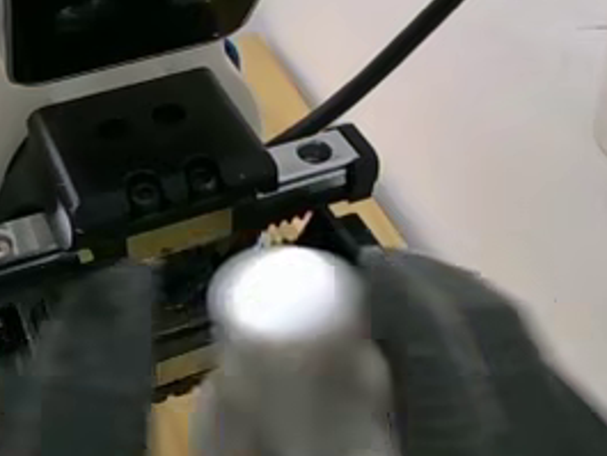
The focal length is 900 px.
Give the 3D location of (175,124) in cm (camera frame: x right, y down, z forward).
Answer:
(-2.3, -1.8, 15.3)

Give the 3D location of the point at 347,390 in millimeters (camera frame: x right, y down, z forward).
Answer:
(4, 18, 101)

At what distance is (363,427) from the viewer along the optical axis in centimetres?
10.5

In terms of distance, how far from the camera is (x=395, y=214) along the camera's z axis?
0.560 m

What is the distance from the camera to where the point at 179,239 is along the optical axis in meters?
0.147

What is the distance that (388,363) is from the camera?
3.34 inches

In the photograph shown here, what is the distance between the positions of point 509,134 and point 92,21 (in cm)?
30.3

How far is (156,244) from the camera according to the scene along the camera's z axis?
5.71 inches

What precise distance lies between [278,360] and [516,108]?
310mm

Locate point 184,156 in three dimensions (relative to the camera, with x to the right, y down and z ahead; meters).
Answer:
(-0.020, -0.012, 0.148)

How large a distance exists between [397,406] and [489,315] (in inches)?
0.46

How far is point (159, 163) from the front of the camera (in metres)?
0.146

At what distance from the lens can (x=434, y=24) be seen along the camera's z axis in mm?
205

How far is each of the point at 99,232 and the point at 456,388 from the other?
77mm

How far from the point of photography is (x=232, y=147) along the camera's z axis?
5.95 inches

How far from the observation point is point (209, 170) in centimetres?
15.0

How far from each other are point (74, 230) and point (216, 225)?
0.082ft
